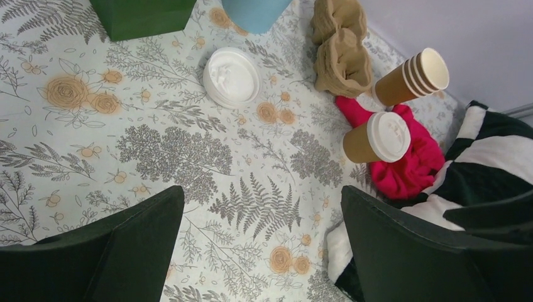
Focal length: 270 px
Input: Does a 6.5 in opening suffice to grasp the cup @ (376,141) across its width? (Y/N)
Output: Y
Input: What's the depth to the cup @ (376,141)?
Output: Estimated at 17.6 in.
